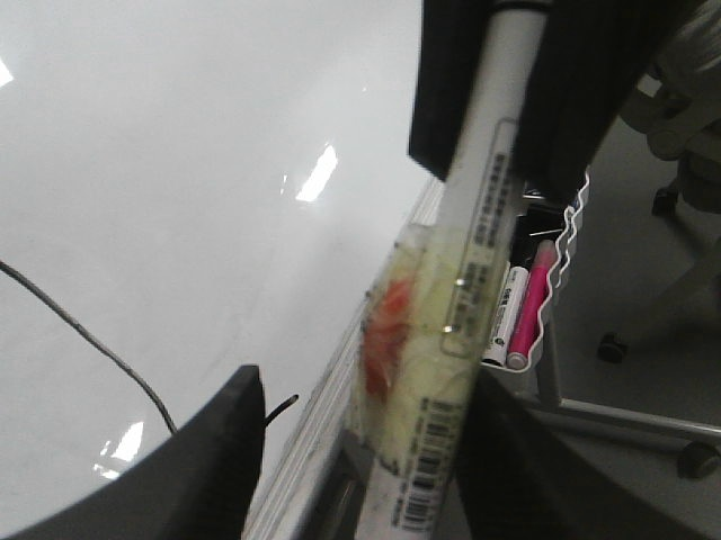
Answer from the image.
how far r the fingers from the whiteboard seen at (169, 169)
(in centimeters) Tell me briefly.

I estimate 17.7 centimeters.

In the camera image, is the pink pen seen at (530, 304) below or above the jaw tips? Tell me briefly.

In the camera image, the pink pen seen at (530, 304) is above the jaw tips.

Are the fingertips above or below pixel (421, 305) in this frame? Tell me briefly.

The fingertips appear below pixel (421, 305) in the frame.

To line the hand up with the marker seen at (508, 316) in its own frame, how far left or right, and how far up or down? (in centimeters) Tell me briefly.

Go 12.1 centimeters to the right and 13.4 centimeters down.

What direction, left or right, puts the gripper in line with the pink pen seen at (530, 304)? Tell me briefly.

Pretty sure it's right.

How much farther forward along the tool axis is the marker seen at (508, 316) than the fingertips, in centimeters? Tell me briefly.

Still 29.4 centimeters.

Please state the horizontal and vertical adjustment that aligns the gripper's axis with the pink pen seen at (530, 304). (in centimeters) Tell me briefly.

You'd move 13.9 centimeters to the right and 12.6 centimeters down.

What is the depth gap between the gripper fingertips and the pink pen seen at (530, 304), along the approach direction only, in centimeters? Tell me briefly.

30.1 centimeters in the pointing direction.

